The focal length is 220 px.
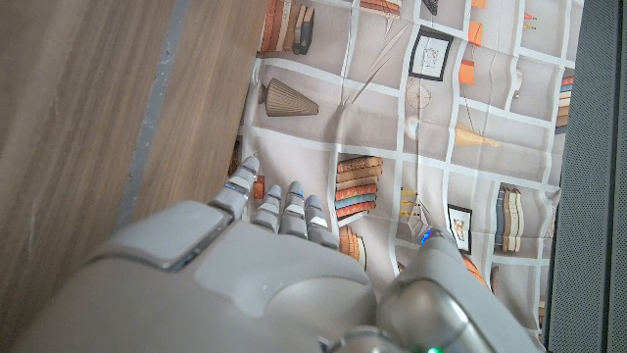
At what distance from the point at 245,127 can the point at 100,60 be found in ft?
1.06

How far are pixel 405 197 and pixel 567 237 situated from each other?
1173 mm

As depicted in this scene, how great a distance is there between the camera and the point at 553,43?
0.60m

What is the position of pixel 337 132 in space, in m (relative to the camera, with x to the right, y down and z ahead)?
(0.047, -0.112, 0.511)

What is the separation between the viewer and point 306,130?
502 mm

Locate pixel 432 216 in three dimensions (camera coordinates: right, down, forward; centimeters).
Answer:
(26.9, 6.9, 50.9)

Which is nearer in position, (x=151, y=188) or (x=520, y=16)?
(x=151, y=188)

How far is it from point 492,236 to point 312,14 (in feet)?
2.25

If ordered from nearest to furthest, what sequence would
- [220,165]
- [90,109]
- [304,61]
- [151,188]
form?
[90,109]
[151,188]
[220,165]
[304,61]

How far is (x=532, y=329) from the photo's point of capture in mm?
580

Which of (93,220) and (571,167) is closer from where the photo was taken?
(93,220)

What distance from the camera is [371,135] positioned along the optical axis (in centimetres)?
51.3

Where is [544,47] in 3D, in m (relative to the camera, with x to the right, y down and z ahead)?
(0.624, -0.348, 0.599)

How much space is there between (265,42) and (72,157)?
0.45 meters

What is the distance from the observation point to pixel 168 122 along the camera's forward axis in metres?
0.22

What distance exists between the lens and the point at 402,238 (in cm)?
52.7

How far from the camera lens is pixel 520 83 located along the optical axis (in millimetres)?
587

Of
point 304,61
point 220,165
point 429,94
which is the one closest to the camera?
point 220,165

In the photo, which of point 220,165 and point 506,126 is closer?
point 220,165

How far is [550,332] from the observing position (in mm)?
1064

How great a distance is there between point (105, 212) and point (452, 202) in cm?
63.0

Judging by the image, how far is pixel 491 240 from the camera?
0.57 m

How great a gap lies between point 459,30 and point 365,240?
550mm
